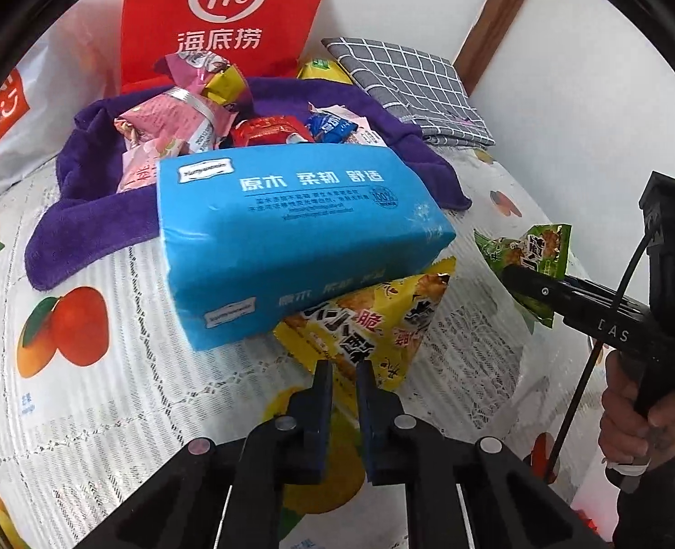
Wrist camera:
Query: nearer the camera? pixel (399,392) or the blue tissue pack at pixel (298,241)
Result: The blue tissue pack at pixel (298,241).
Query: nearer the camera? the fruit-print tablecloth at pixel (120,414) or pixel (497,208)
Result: The fruit-print tablecloth at pixel (120,414).
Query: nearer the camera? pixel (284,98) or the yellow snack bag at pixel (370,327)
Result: The yellow snack bag at pixel (370,327).
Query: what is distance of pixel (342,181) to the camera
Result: Around 0.137 meters.
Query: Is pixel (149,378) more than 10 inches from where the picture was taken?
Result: No.
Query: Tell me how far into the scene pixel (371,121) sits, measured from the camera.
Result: Around 0.302 meters.
